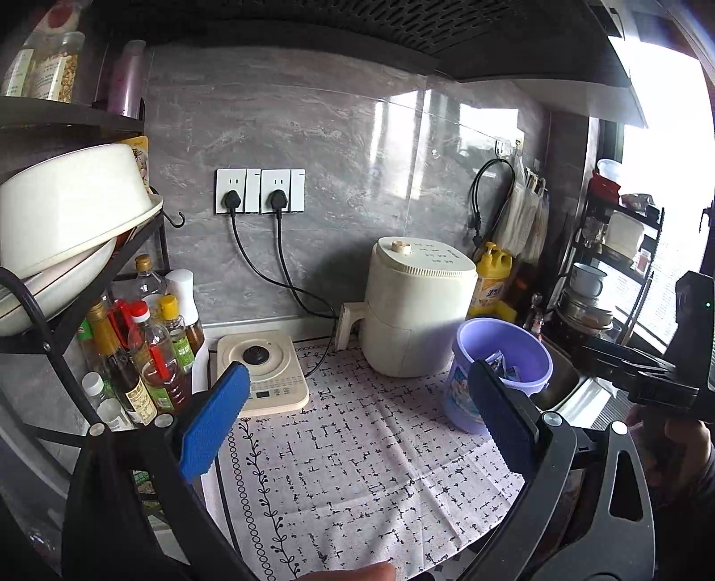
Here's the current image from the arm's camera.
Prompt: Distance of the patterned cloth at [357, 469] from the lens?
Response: Roughly 36.4 centimeters.

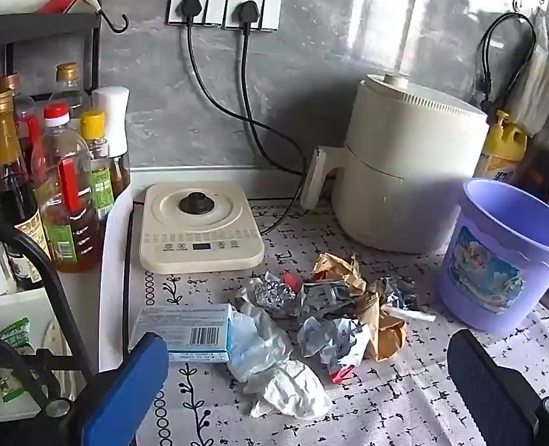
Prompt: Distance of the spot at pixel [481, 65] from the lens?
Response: Roughly 64.1 centimeters.

